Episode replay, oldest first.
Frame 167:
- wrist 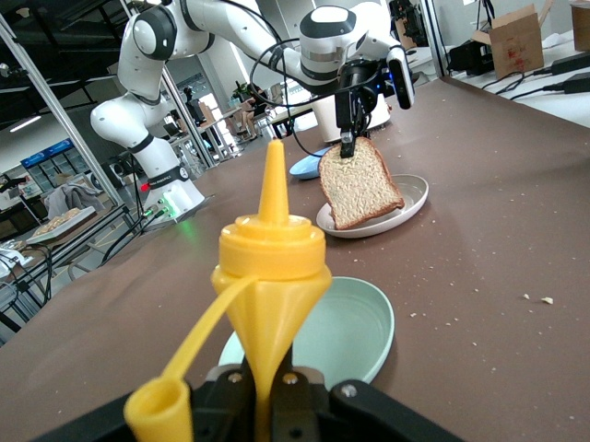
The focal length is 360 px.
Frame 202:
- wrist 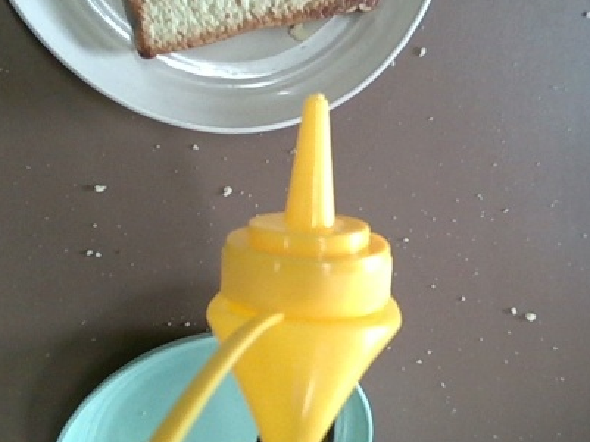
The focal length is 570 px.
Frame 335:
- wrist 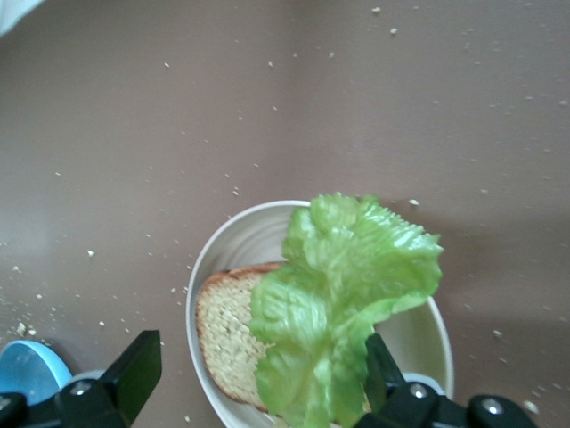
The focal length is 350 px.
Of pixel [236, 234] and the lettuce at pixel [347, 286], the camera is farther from pixel [236, 234].
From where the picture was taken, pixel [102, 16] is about thirty-six centimetres away.
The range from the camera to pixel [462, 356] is twenty-one centimetres.
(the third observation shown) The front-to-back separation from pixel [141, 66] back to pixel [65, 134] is seven centimetres.
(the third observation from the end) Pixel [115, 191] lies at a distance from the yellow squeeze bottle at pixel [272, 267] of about two hundred twenty-six centimetres.
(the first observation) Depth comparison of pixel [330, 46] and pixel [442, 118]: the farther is pixel [442, 118].
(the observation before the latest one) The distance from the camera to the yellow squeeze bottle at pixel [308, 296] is twelve centimetres.
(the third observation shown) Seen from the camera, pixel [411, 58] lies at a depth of twenty-one centimetres.
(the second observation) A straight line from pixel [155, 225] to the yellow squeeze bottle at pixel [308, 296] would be twenty-one centimetres long.
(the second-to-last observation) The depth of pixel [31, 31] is twenty-six centimetres.
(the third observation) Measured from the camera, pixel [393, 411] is nine centimetres away.
